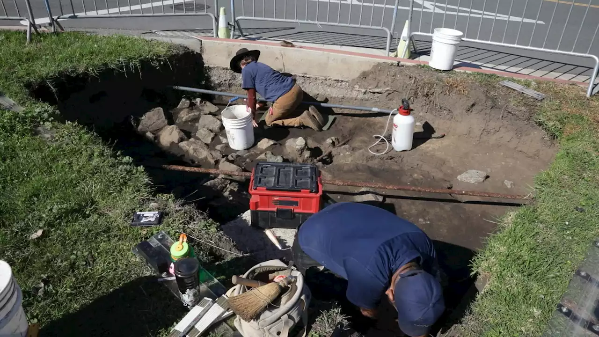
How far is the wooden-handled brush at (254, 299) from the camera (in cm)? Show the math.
Edge pixels: (229, 307), (281, 287)
Real span across the view ≈ 34.9 cm
Apparent span = √((281 - 229)² + (307 - 287)²) = 56 px
Focal length ≈ 420 px
Depth = focal length · real span / apparent span = 420 · 34.9 / 56 = 261.8 cm
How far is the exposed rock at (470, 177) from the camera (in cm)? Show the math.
Edge pixels: (458, 175), (485, 179)
Real span across the view ≈ 35.0 cm
Apparent span = √((485 - 458)² + (179 - 175)²) = 27 px
Depth = focal length · real span / apparent span = 420 · 35.0 / 27 = 544.4 cm
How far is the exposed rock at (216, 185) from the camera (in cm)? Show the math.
Edge pixels: (203, 185), (230, 181)
Real span across the view ≈ 33.3 cm
Apparent span = √((230 - 203)² + (185 - 181)²) = 27 px
Depth = focal length · real span / apparent span = 420 · 33.3 / 27 = 518.0 cm
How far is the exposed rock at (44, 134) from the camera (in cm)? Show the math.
Edge pixels: (36, 127), (53, 140)
Real span across the view ≈ 23.9 cm
Apparent span = √((53 - 36)² + (140 - 127)²) = 21 px
Depth = focal length · real span / apparent span = 420 · 23.9 / 21 = 478.0 cm
